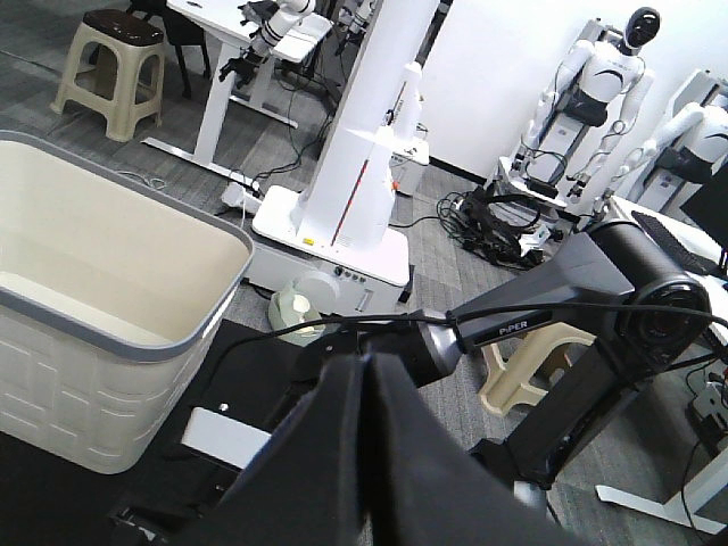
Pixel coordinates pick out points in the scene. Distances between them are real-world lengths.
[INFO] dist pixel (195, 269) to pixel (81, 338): 0.24 m.
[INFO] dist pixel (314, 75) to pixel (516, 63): 1.42 m.
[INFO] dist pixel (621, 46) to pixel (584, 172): 0.85 m.
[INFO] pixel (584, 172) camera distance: 3.81 m.
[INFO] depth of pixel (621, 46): 3.28 m.
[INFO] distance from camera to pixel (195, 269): 0.73 m.
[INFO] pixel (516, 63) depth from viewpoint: 3.61 m.
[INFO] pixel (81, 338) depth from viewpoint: 0.50 m.
